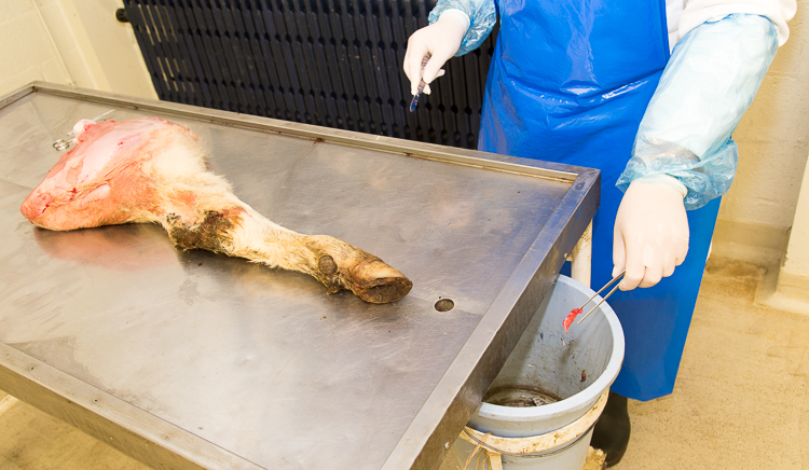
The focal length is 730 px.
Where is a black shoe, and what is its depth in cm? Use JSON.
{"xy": [613, 429], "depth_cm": 176.8}
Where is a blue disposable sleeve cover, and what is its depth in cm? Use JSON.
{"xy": [702, 107], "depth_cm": 119.8}
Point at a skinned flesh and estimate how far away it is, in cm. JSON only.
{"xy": [189, 205], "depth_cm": 142.7}
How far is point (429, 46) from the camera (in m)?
1.510
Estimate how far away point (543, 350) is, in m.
1.487
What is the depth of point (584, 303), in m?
1.357
